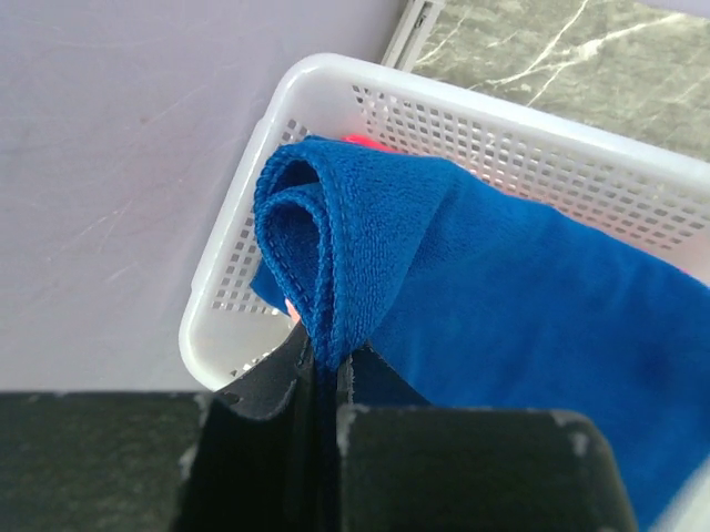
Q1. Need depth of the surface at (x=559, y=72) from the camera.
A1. about 35.6 cm

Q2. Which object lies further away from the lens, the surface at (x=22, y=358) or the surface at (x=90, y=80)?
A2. the surface at (x=22, y=358)

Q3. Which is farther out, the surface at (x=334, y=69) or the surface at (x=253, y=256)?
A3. the surface at (x=253, y=256)

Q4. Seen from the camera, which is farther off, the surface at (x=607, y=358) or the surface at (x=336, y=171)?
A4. the surface at (x=607, y=358)

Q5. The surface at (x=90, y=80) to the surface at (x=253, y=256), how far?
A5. about 16.8 cm

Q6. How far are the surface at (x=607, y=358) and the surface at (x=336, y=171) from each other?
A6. about 20.1 cm

